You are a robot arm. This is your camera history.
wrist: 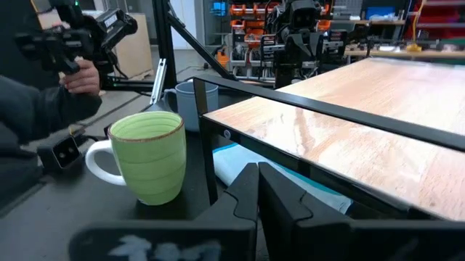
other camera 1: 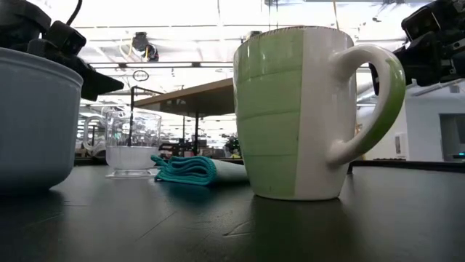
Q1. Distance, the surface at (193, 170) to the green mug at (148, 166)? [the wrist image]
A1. 0.113 m

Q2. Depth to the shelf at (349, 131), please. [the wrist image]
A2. 0.171 m

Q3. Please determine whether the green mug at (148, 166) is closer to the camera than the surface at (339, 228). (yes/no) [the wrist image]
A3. No

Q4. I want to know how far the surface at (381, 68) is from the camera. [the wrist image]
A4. 0.374 m

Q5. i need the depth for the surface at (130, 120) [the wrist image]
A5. 0.303 m

